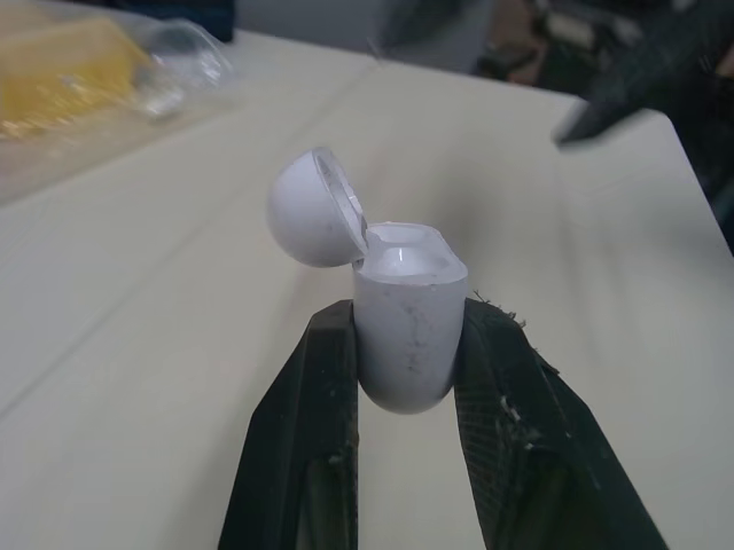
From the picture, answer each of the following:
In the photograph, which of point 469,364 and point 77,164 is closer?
point 469,364

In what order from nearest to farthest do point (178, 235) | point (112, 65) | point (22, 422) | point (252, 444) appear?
point (252, 444)
point (22, 422)
point (178, 235)
point (112, 65)

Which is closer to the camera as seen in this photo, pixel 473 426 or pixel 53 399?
pixel 473 426

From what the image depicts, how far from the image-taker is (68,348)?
23.8cm

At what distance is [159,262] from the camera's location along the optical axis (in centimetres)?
29.6

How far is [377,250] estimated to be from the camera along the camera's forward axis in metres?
0.079

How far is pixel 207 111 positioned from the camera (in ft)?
1.545

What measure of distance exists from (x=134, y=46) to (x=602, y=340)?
49.0 cm

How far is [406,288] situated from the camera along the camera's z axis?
7.2cm

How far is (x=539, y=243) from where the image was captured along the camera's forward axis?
35.1cm

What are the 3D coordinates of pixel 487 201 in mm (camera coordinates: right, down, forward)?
(106, -66, 391)

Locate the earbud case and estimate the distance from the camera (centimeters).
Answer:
[404,321], 7.4 centimeters

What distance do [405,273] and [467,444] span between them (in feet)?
0.101

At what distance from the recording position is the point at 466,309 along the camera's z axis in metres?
0.082

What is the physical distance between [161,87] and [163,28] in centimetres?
5.8

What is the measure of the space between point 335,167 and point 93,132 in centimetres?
41.0

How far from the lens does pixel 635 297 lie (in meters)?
0.315

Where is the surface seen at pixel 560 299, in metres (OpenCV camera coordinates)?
(0.132, 0.015, 0.305)
